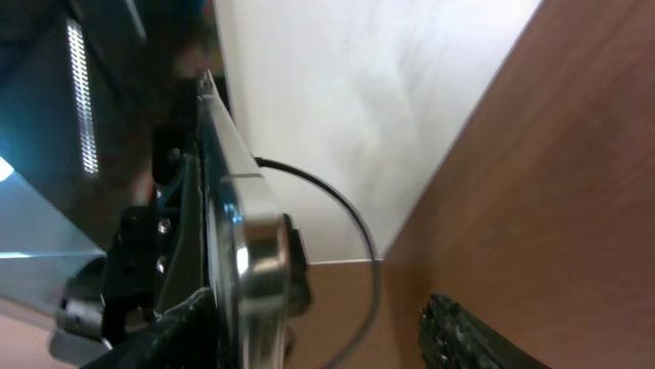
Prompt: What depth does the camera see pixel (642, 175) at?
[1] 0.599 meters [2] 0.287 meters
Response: [2]

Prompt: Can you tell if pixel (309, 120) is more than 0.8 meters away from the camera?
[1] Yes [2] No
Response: [2]

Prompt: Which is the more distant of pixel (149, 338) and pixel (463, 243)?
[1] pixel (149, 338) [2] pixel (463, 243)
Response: [2]

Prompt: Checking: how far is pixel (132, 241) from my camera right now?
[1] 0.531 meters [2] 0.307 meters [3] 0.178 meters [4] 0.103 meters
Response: [3]

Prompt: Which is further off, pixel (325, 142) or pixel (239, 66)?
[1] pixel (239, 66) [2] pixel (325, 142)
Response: [2]

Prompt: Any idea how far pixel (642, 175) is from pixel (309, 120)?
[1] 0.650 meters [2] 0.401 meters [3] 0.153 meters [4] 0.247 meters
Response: [2]

